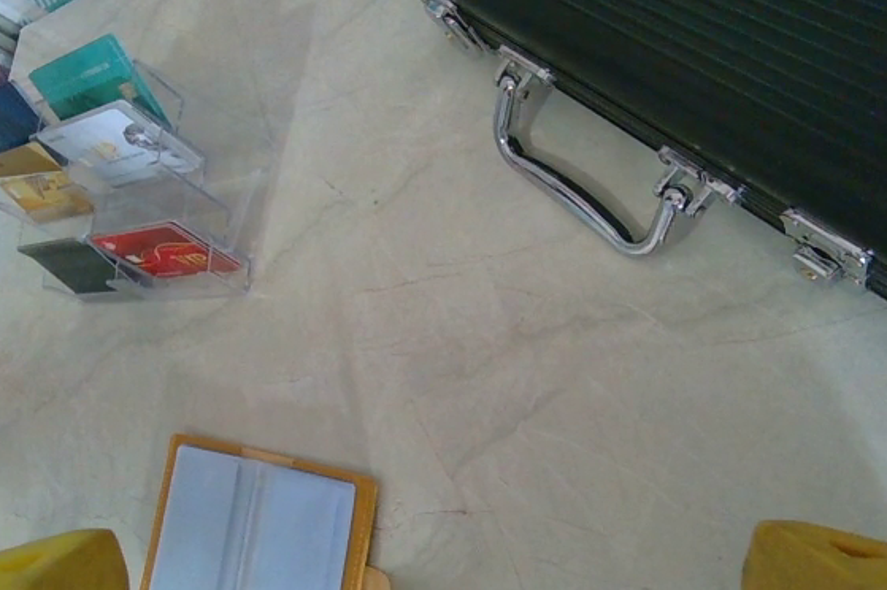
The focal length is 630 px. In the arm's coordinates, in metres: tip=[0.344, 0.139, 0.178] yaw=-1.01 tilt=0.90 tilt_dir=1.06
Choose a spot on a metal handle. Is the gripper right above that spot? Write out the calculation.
Metal handle: pixel (516, 78)
Spot straight below the gripper: (666, 533)
Error right in the picture ≈ -0.031 m
Error up in the picture ≈ 0.189 m
Picture right, in the arm's axes = (cos(yaw), sin(yaw)) = (cos(-1.01), sin(-1.01)) = (0.532, -0.847)
Picture up, in the arm's axes = (-sin(yaw), cos(yaw)) = (0.847, 0.532)
Move = error right × picture right + error up × picture up = -0.031 × (0.532, -0.847) + 0.189 × (0.847, 0.532) = (0.144, 0.127) m
Target = tip + move = (0.344, 0.139) + (0.144, 0.127) = (0.488, 0.266) m
Length of the move = √(0.144² + 0.127²) = 0.192 m
Lined up (within 0.02 m)? 0.192 ≥ 0.02, so no
